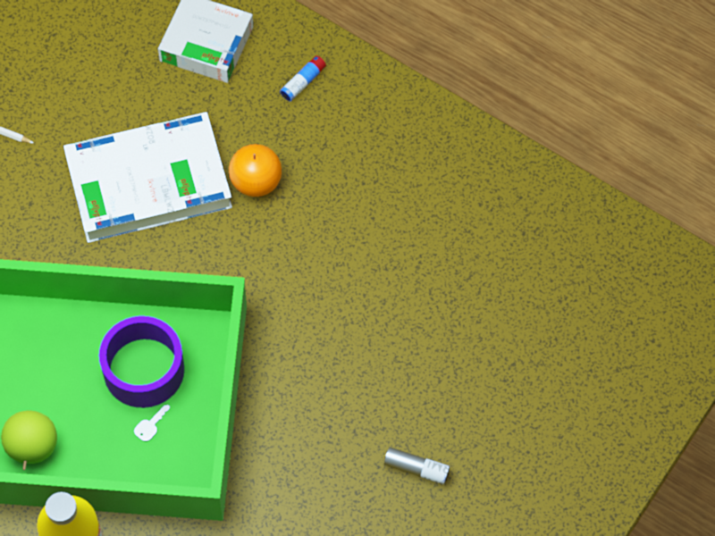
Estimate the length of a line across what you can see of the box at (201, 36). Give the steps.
Physical span ≈ 9.4 cm
Endpoints: (169, 26), (242, 49)
Span in the image = sqrt((242 - 169)^2 + (49 - 26)^2) = 77 px
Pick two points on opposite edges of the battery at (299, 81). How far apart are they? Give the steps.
Physical span ≈ 6.8 cm
Endpoints: (284, 97), (322, 59)
Span in the image = sqrt((322 - 284)^2 + (97 - 59)^2) = 54 px
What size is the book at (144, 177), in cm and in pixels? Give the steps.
Physical span ≈ 17.1 cm
Endpoints: (76, 194), (219, 159)
Span in the image = sqrt((219 - 76)^2 + (194 - 159)^2) = 147 px
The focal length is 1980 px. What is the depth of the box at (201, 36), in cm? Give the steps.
Distance from the camera = focal length * physical span / span in the image = 1980 * 9.4 / 77 = 241.7 cm
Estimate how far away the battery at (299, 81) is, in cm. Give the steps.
Distance from the camera = focal length * physical span / span in the image = 1980 * 6.8 / 54 = 249.3 cm
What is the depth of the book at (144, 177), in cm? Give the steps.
Distance from the camera = focal length * physical span / span in the image = 1980 * 17.1 / 147 = 230.3 cm
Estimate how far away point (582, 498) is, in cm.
218.2
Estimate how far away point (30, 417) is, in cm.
215.0
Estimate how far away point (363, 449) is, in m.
2.203
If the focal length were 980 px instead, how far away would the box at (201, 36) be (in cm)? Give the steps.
Distance from the camera = focal length * physical span / span in the image = 980 * 9.4 / 77 = 119.6 cm
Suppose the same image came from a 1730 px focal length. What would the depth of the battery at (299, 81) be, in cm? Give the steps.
Distance from the camera = focal length * physical span / span in the image = 1730 * 6.8 / 54 = 217.9 cm
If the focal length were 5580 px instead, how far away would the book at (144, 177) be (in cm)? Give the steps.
Distance from the camera = focal length * physical span / span in the image = 5580 * 17.1 / 147 = 649.1 cm
